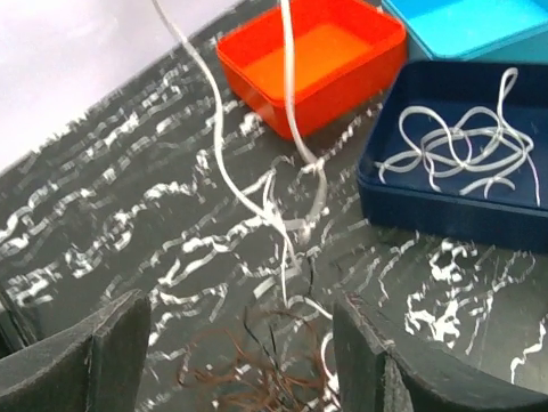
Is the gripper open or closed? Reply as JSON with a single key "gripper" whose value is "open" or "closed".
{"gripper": "open"}
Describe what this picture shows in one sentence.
A gripper's two dark fingers reach over a black marble-patterned surface with white cords and a tangle of brown strands, near an orange-red tray, a light blue tray and a dark blue tray.
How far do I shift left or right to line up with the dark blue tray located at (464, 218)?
right 18.3 centimeters
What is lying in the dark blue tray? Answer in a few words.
a tangled white cord
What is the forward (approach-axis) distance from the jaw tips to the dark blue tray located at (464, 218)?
20.4 centimeters
